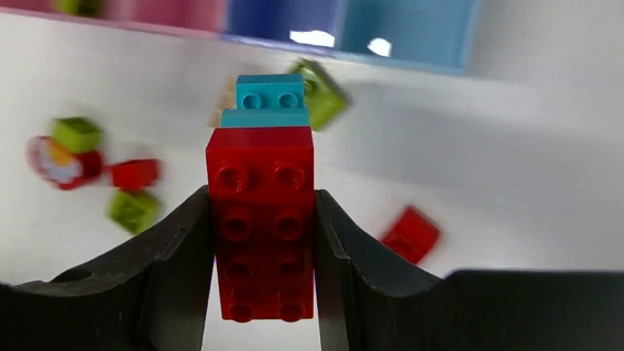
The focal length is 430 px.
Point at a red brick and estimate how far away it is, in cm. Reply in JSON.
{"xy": [261, 221], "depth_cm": 13.2}
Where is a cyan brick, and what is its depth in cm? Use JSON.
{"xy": [270, 98], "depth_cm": 19.4}
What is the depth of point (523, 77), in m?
0.287
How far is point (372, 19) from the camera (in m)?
0.310
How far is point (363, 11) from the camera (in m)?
0.302
